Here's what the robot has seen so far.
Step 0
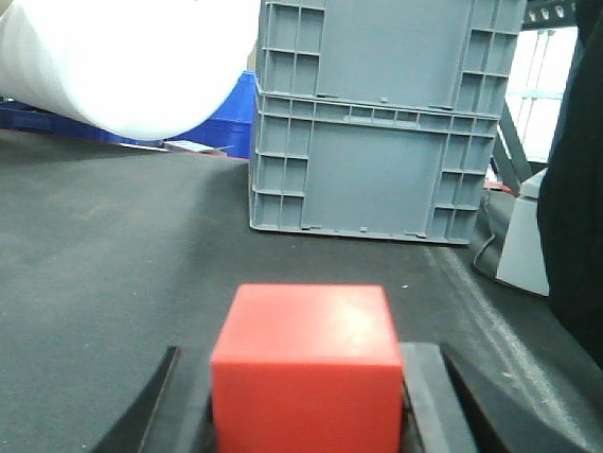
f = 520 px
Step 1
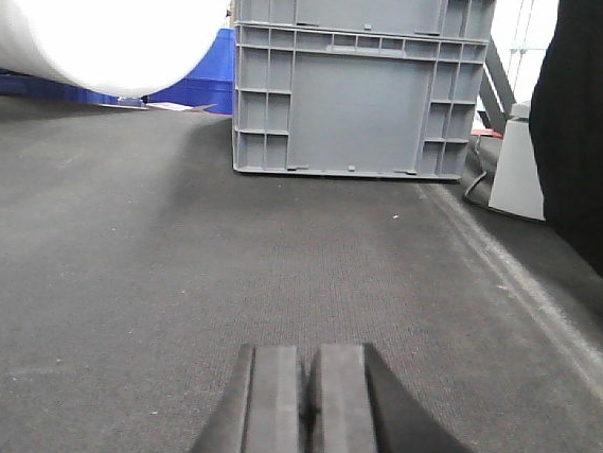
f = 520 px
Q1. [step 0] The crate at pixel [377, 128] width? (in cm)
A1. 21.7 cm

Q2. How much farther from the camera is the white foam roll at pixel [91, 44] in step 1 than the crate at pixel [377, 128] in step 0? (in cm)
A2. 30.8 cm

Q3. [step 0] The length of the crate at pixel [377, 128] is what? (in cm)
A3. 38.8 cm

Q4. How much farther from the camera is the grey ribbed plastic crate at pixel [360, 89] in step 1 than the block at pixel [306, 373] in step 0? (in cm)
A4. 75.6 cm

